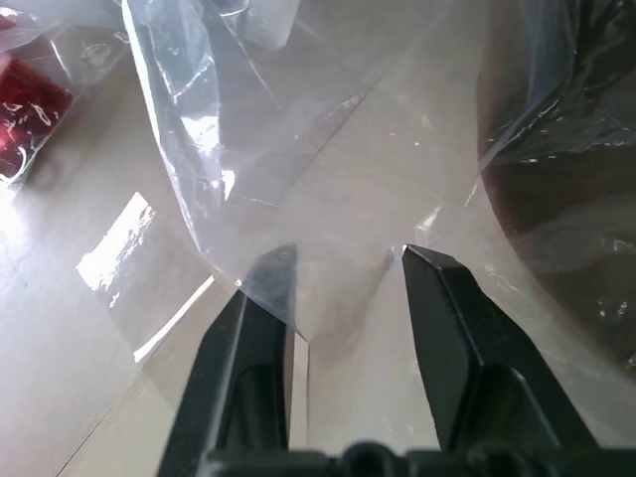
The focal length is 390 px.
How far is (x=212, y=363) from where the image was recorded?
63 mm

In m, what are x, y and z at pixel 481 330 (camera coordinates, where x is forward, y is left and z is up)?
(0.065, -0.027, -0.015)

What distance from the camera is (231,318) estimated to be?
7.0 cm

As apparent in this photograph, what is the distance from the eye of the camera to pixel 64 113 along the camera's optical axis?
194 mm

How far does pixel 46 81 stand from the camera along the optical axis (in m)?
0.186

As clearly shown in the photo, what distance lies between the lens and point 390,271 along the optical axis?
11.3 centimetres

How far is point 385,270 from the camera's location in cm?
11.3

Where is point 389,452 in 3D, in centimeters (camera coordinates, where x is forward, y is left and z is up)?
(5.9, -1.1, -3.2)

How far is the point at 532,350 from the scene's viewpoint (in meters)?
0.065

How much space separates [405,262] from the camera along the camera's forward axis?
9.9 centimetres

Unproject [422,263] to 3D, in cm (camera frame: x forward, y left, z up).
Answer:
(8.8, -2.4, -0.5)

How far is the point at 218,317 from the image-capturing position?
7.1cm
